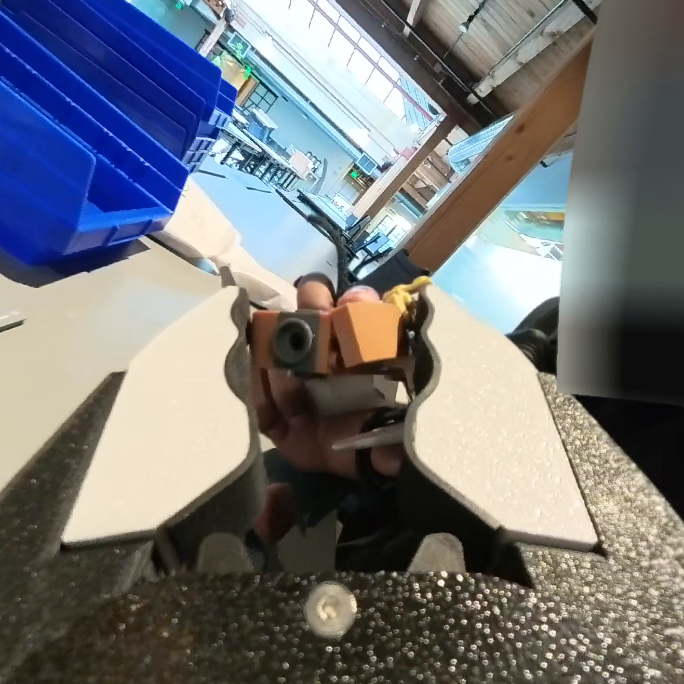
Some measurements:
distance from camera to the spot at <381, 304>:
11.7 centimetres
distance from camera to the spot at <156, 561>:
6.3 centimetres
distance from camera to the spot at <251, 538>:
25.2 centimetres
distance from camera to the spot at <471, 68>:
482.6 centimetres
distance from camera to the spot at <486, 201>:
173.0 centimetres
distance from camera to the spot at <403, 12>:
473.8 centimetres
